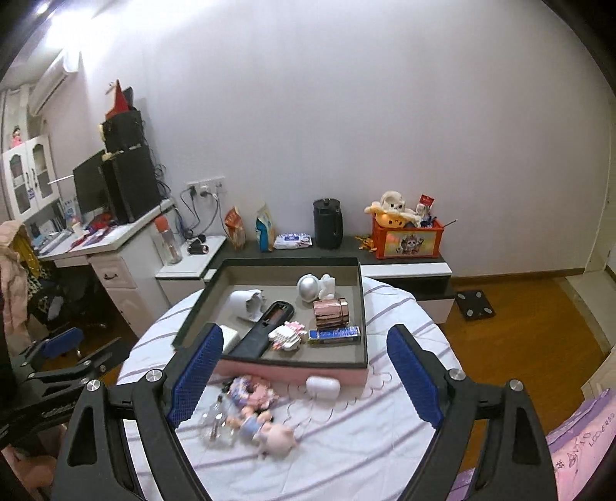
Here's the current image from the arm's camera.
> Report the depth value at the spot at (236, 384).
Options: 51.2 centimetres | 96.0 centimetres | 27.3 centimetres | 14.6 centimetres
27.3 centimetres
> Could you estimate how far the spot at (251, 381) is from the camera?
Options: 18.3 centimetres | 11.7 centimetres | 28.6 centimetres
28.6 centimetres
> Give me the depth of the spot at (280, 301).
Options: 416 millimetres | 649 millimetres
416 millimetres
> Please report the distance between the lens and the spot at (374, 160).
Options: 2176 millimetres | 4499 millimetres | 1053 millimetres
1053 millimetres
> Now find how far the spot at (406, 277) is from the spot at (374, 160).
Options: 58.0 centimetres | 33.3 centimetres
58.0 centimetres
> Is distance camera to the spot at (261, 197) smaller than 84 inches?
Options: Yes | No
Yes
